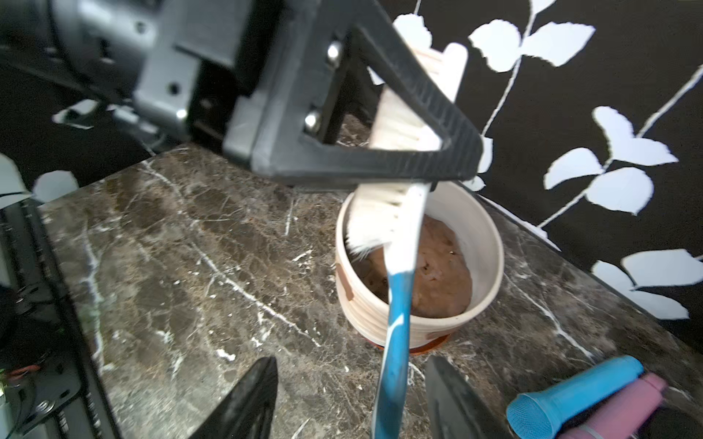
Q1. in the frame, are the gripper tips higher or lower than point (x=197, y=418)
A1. In the frame, the gripper tips appear higher than point (x=197, y=418).

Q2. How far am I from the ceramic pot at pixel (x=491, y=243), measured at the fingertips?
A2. Looks like 11.0 in.

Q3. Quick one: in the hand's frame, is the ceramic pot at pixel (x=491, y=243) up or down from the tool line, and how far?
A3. Move 2.7 in down.

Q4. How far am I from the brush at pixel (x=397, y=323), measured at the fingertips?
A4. Looks like 1.0 in.

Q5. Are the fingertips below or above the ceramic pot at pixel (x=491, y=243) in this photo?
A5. The fingertips appear below the ceramic pot at pixel (x=491, y=243) in the photo.

